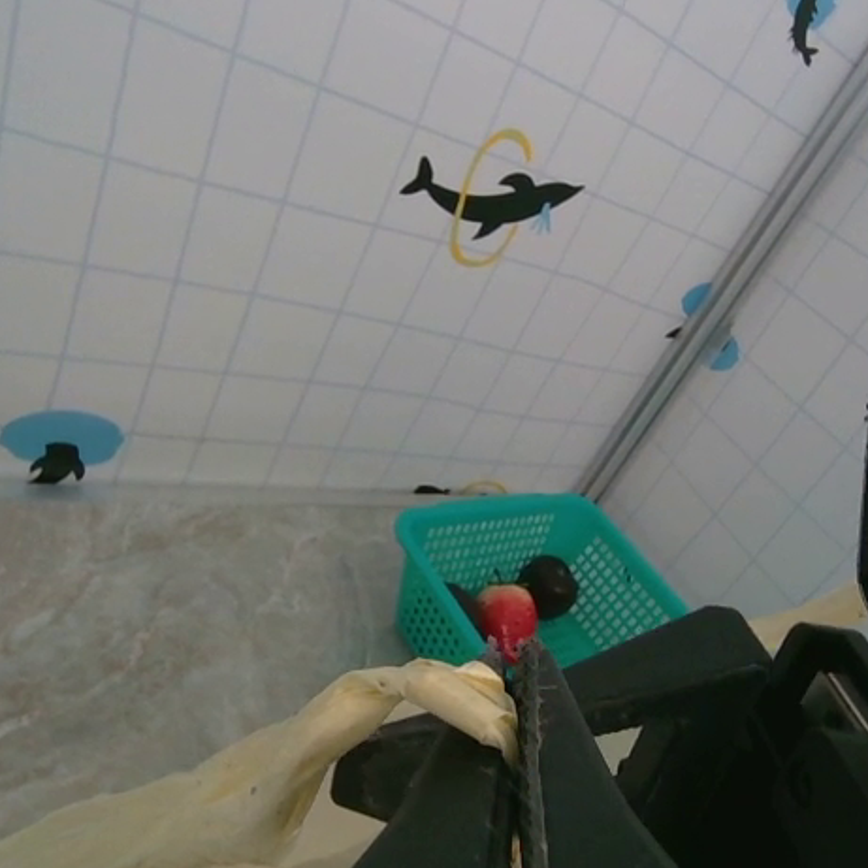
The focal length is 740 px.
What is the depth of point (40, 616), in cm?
51.2
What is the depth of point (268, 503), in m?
0.720
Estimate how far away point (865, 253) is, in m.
0.763
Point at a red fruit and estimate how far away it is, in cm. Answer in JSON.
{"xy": [511, 616], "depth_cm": 66.8}
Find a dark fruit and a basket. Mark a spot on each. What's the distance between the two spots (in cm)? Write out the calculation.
Dark fruit: pixel (548, 578), depth ~ 72.8 cm
Basket: pixel (473, 545), depth ~ 69.3 cm
Offset in the image plane ~ 8.2 cm
Depth offset = 72.8 - 69.3 = 3.5 cm
Distance = sqrt(offset in the image plane**2 + depth offset**2) = sqrt(8.2**2 + 3.5**2) = 8.9 cm
